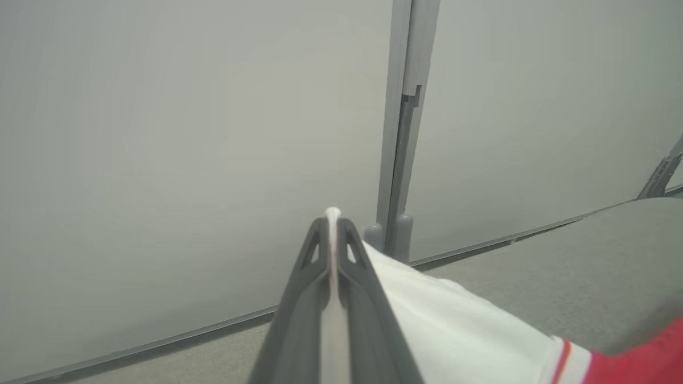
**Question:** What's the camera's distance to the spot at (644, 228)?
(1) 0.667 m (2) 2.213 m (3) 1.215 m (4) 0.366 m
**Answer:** 4

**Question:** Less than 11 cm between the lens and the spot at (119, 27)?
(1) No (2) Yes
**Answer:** 1

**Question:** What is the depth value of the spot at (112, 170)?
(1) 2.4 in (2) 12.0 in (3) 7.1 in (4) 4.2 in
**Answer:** 2

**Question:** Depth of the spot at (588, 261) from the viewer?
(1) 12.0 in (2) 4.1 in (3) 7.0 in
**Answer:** 1

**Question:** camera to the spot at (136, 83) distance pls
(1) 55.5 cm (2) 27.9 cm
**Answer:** 2

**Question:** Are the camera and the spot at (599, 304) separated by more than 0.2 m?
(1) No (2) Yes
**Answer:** 2

